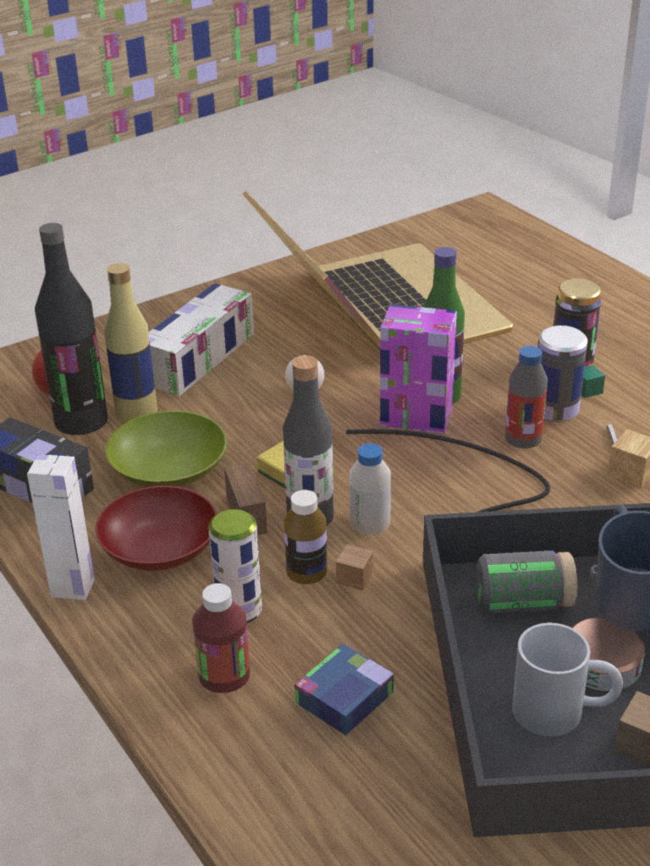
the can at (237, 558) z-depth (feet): 4.6
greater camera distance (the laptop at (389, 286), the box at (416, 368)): laptop
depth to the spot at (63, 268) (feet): 5.4
